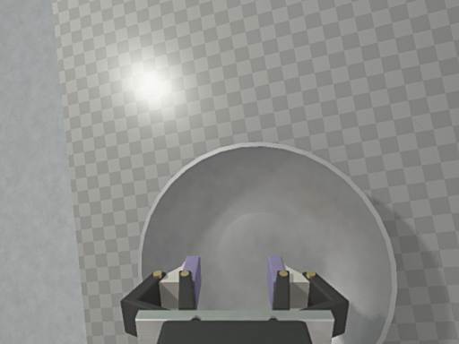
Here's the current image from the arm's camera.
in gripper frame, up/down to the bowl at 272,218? up: 0.3cm
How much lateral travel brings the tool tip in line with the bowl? right: 3.3cm
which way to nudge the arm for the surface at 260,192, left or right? right
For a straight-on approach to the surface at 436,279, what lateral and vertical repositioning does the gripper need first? right: 15.3cm, then down: 3.0cm
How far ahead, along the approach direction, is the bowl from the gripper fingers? 6.5cm
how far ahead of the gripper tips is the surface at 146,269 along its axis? 3.8cm
